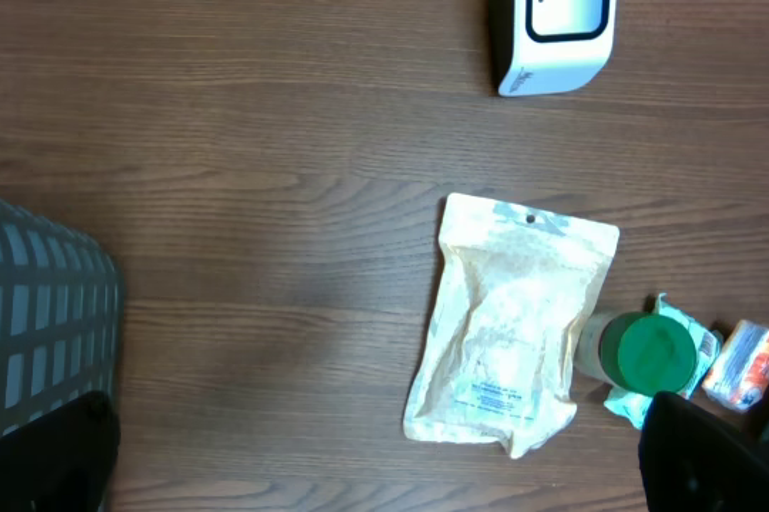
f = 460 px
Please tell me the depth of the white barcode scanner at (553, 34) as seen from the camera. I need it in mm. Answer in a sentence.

The white barcode scanner at (553, 34) is at a depth of 385 millimeters.

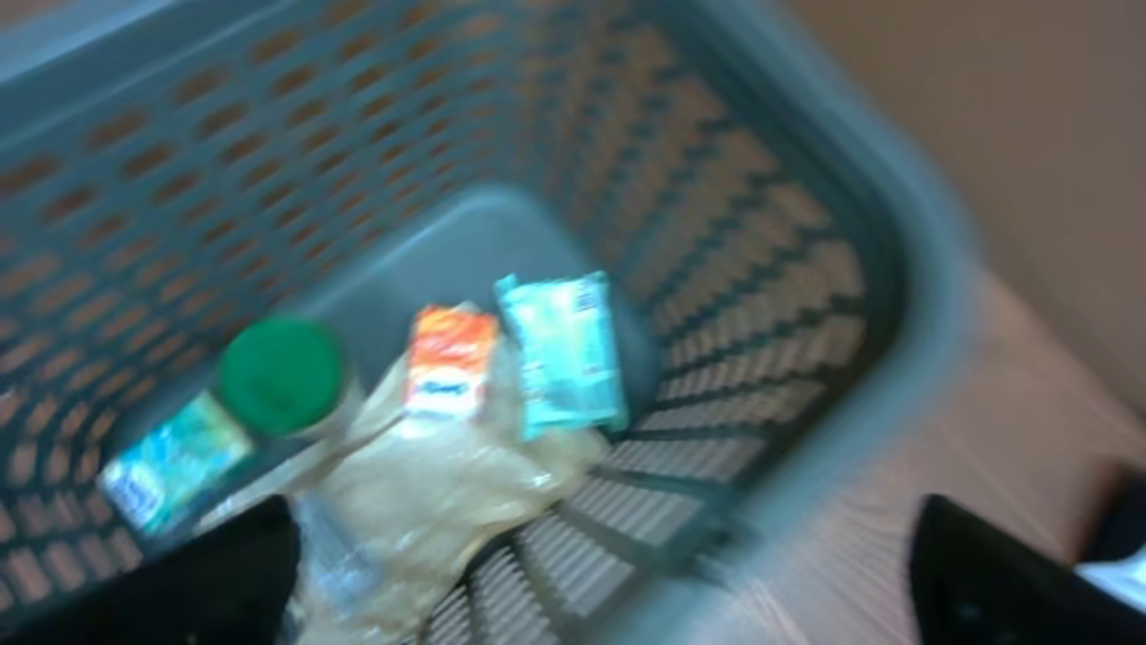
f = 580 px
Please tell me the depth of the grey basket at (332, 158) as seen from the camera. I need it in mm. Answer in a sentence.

The grey basket at (332, 158) is at a depth of 333 millimeters.

